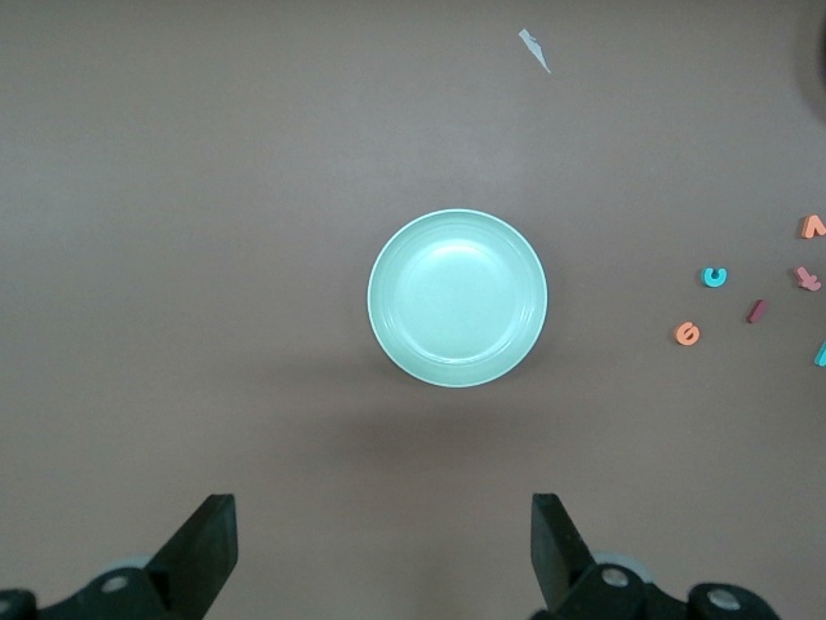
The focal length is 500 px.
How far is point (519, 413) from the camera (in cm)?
59.2
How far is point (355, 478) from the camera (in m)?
0.605
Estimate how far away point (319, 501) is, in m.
0.610
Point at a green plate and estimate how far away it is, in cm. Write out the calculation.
Pixel: (457, 291)
Edges: (394, 361), (519, 235)
Size in pixels = sqrt((519 - 394)**2 + (361 - 235)**2) = 177 px
True size ~ 19.5 cm
Distance from the camera = focal length * true size / size in pixels = 500 * 19.5 / 177 = 55.1 cm
